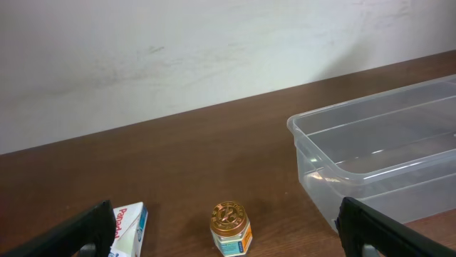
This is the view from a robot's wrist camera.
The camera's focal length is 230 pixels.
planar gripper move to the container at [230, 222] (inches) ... right by 0.1 and down by 4.6
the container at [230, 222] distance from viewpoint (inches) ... 9.3
